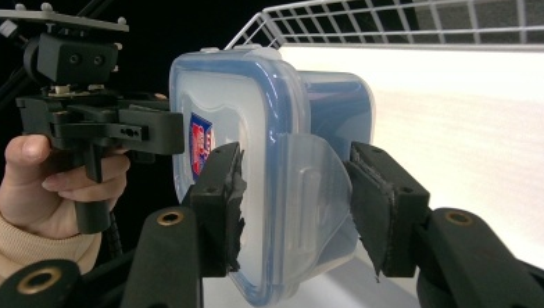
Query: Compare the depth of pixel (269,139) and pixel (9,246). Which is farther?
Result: Pixel (9,246).
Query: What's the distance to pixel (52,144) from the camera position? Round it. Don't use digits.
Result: Nineteen centimetres.
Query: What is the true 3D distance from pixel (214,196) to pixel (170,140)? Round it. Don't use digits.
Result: Eleven centimetres.
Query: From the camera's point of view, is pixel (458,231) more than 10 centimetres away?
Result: No.
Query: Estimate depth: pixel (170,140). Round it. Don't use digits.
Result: Seventeen centimetres.
